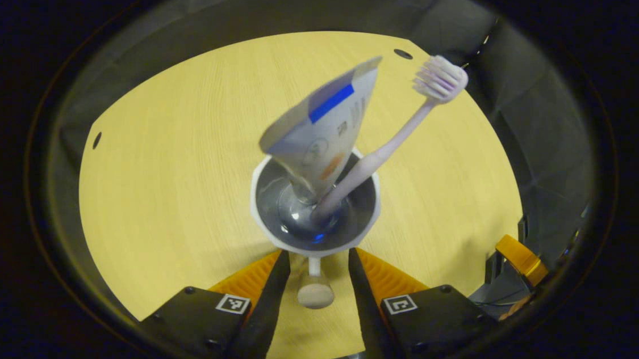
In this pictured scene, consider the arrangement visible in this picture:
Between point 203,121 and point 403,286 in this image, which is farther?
point 203,121

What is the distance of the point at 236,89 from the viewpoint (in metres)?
0.215

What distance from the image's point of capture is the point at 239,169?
188 millimetres

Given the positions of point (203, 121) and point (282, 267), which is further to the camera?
point (203, 121)

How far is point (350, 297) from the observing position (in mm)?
166

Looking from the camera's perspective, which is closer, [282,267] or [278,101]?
[282,267]

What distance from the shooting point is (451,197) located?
227mm

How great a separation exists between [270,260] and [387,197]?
161 millimetres

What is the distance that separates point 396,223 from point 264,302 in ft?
0.622

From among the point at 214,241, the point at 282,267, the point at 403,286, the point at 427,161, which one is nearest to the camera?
the point at 403,286

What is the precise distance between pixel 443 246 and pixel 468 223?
0.244 feet

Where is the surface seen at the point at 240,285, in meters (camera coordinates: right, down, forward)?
(-0.044, 0.068, 0.077)

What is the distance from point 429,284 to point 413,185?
0.585 feet

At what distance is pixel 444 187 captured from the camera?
0.229 m

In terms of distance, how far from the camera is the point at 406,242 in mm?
204

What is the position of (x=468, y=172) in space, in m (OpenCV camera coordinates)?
(0.271, -0.014, 0.244)

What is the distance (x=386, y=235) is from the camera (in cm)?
20.4

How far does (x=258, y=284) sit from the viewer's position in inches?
3.21

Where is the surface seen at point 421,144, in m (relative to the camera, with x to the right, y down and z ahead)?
(0.156, -0.060, 0.240)

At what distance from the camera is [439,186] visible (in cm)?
22.8

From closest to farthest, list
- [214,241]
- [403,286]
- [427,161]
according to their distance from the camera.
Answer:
[403,286] → [214,241] → [427,161]

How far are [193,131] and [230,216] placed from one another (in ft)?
0.458
